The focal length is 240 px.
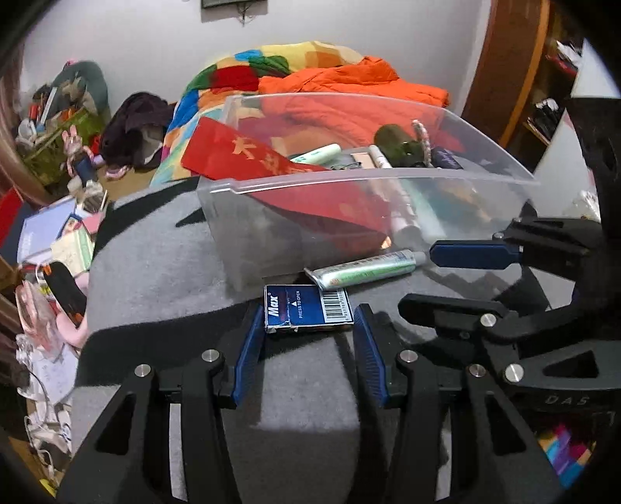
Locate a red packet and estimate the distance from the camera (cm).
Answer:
[248,155], 11.4 cm

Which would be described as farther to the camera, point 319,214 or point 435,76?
point 435,76

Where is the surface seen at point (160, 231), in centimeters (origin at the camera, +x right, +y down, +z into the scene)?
(-12.2, -1.5, 16.5)

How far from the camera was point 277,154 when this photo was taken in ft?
0.454

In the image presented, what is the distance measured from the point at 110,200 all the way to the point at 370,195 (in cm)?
85.7

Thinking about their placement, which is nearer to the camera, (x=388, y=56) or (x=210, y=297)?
(x=210, y=297)

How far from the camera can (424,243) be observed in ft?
0.519

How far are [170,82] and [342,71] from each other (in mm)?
1369

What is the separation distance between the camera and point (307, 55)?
2.099ft

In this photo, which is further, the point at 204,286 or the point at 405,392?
the point at 204,286

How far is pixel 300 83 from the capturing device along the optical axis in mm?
477

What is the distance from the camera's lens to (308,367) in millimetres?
114

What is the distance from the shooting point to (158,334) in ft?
0.374

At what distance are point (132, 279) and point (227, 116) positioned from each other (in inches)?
5.42

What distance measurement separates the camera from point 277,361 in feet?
0.378

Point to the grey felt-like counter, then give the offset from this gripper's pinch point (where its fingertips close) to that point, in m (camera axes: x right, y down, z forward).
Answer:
(163,271), offset (-0.101, -0.020, 0.011)

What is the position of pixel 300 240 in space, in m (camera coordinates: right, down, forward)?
(-0.006, -0.005, 0.125)

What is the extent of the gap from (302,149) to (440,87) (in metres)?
2.327

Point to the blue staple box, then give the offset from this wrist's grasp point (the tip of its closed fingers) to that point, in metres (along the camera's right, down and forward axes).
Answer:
[309,308], offset (0.000, -0.003, -0.005)

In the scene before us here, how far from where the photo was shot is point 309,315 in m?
0.123
